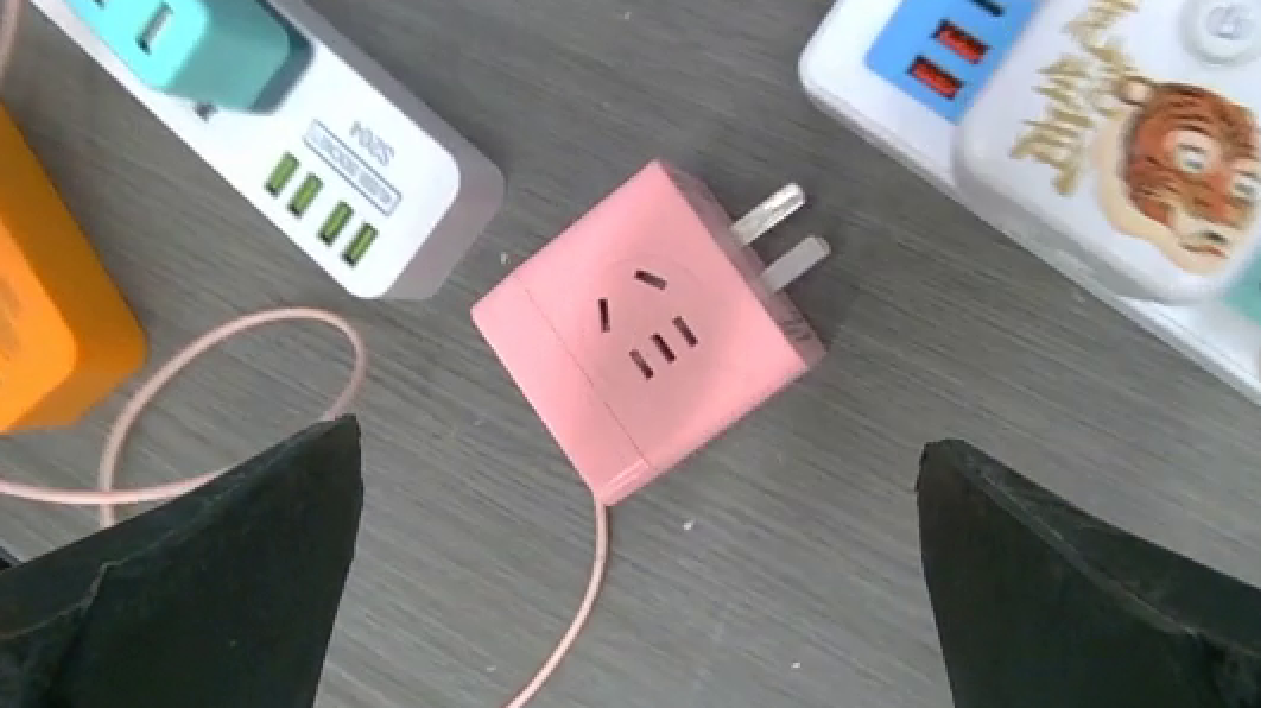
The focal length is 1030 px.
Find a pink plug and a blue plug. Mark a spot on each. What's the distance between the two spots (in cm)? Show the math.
Pink plug: pixel (647, 333), depth ≈ 23.5 cm
Blue plug: pixel (165, 3), depth ≈ 24.3 cm
Difference across the image ≈ 13.9 cm
Depth difference = 24.3 - 23.5 = 0.8 cm
Straight-line distance = sqrt(difference across the image^2 + depth difference^2) = sqrt(13.9^2 + 0.8^2) = 13.9 cm
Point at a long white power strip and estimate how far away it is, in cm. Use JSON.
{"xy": [1088, 13], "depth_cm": 18.3}
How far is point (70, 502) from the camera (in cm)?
33.4
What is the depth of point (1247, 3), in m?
0.175
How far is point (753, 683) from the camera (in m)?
0.295
